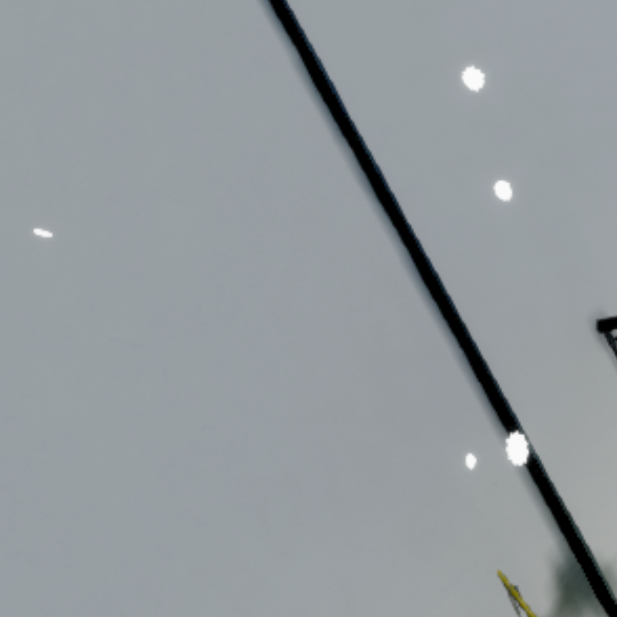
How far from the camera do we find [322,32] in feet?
12.4

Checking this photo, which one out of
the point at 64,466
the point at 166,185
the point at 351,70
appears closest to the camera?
the point at 64,466

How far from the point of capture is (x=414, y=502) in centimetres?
358

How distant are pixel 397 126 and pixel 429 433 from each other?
69.4 inches

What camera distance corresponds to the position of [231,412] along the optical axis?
3.28 m

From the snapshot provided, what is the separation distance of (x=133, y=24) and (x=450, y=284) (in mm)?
2221

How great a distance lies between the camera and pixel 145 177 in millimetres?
3323

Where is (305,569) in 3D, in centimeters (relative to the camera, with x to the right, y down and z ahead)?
(0, 118, 327)

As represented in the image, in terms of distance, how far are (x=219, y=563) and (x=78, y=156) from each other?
6.42 ft

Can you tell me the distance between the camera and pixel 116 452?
3.03 m

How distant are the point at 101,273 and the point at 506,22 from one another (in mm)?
3306

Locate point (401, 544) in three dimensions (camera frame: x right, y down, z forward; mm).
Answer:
(485, 1164, 3514)

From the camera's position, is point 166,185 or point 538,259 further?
point 538,259

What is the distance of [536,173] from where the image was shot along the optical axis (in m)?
4.30

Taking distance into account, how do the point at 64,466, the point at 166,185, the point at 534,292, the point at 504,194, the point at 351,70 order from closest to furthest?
1. the point at 504,194
2. the point at 64,466
3. the point at 166,185
4. the point at 351,70
5. the point at 534,292

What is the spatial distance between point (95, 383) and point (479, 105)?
2843mm

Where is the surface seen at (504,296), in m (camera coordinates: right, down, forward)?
(1.19, -0.08, 3.96)

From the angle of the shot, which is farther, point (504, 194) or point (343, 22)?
point (343, 22)

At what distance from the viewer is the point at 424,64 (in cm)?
407

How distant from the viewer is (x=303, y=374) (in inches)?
136

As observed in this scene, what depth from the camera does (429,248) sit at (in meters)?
3.78

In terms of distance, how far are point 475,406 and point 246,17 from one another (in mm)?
2595

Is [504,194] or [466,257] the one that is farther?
[466,257]
